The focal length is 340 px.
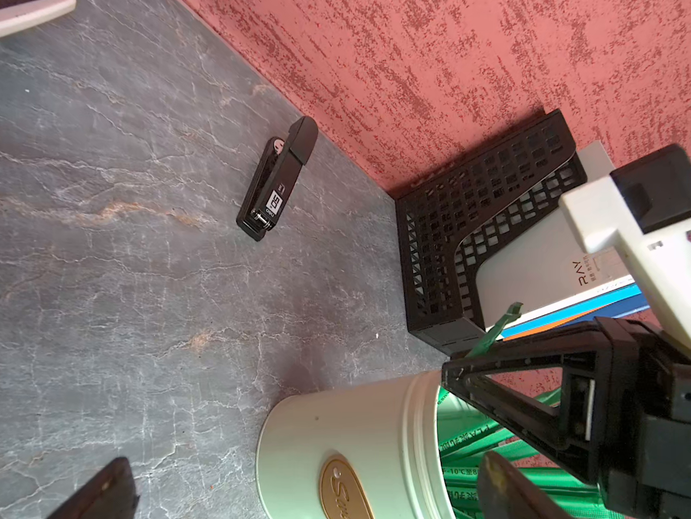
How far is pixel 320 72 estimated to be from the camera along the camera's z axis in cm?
50.4

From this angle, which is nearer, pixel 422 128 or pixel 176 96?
pixel 176 96

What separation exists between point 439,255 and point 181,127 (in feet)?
1.373

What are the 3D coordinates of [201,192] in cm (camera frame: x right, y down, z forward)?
(-13.7, -5.9, 31.5)

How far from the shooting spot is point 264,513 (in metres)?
0.262

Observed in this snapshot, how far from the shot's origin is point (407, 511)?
19.5 centimetres

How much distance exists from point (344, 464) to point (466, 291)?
454 millimetres

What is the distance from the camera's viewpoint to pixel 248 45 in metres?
0.460

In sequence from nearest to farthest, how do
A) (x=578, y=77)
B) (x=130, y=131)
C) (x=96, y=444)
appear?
(x=96, y=444), (x=130, y=131), (x=578, y=77)

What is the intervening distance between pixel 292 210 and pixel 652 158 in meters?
0.320

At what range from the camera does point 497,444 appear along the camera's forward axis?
250 millimetres

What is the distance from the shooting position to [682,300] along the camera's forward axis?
16.9 centimetres

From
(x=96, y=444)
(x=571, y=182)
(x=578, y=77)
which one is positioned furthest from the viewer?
(x=571, y=182)

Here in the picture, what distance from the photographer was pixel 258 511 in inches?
10.18

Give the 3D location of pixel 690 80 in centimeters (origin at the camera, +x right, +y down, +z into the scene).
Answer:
(49.0, -23.9, 57.2)

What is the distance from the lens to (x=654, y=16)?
0.485 m

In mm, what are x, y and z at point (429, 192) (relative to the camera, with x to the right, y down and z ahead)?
(145, -111, 650)

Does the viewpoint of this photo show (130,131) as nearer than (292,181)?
Yes

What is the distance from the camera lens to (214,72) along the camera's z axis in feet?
1.272

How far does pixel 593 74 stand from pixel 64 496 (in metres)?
0.721

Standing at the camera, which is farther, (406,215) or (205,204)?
(406,215)

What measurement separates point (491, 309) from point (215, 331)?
0.455 meters

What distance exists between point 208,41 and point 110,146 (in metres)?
0.209
